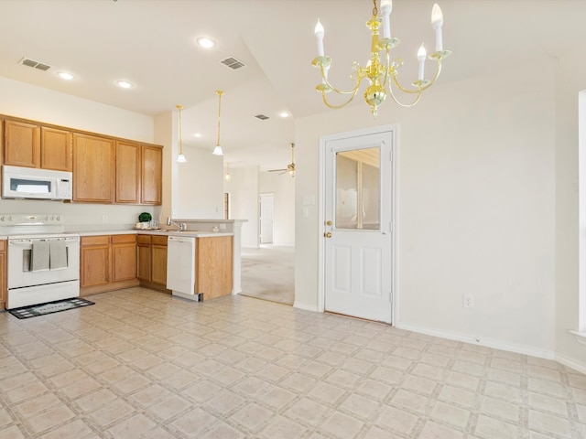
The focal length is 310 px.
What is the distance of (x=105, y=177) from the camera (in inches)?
187

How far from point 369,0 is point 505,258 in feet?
7.77

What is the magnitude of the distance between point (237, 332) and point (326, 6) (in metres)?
2.99

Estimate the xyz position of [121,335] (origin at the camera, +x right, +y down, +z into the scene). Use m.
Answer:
(-1.61, 1.09, 2.93)

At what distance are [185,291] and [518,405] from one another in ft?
11.8

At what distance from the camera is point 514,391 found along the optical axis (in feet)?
6.61

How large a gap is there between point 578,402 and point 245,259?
7.07 metres

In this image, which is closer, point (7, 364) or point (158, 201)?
point (7, 364)

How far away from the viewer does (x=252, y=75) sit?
3949 mm

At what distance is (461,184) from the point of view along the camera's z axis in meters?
2.83

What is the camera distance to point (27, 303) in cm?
374

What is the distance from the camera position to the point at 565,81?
2361mm

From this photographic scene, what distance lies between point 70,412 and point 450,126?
351 cm

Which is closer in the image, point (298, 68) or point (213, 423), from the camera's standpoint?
point (213, 423)

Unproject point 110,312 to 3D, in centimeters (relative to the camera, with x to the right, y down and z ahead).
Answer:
(-213, 109, 365)

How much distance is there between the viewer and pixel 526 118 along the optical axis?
8.32 feet

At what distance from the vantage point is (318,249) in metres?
3.72

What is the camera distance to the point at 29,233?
402 centimetres

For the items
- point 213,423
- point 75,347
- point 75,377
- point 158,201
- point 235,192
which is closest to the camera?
point 213,423

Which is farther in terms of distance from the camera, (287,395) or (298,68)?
(298,68)

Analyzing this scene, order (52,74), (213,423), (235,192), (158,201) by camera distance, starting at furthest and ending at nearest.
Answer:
1. (235,192)
2. (158,201)
3. (52,74)
4. (213,423)

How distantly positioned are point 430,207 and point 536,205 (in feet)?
2.61

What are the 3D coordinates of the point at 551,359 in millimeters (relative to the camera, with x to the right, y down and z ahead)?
(2027, 1101, 2449)
